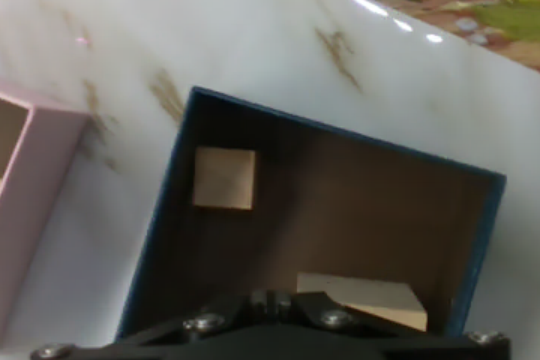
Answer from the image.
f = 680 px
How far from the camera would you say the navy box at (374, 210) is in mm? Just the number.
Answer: 368
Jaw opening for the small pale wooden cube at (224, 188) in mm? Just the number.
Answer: 30
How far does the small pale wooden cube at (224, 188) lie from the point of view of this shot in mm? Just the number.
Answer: 342
